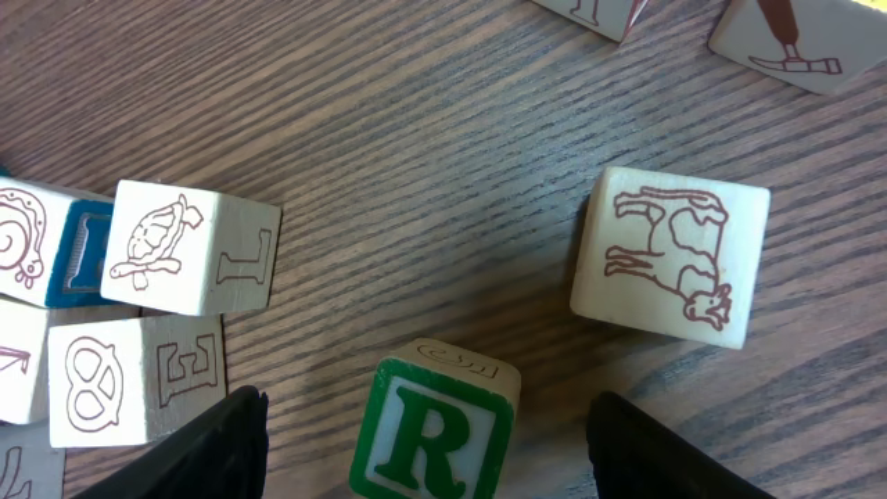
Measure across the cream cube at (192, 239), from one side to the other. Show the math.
Real size ~ 2.9 cm
Edges: (181, 312), (201, 190)
Size in pixels = sqrt((201 - 181)**2 + (312 - 190)**2) = 124 px
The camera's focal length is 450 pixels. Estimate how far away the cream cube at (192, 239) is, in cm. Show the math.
Depth = focal length * real size / size in pixels = 450 * 2.9 / 124 = 10.5 cm
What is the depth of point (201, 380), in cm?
12.5
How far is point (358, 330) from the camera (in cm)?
12.7
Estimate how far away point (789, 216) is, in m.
0.106
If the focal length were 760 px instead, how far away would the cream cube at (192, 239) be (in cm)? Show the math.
Depth = focal length * real size / size in pixels = 760 * 2.9 / 124 = 17.8 cm
